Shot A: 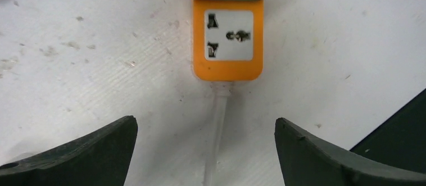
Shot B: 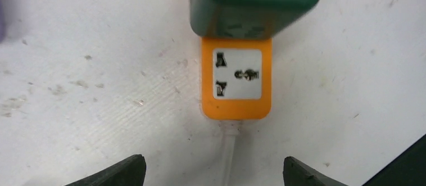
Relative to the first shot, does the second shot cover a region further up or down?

Up.

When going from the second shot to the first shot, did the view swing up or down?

Down.

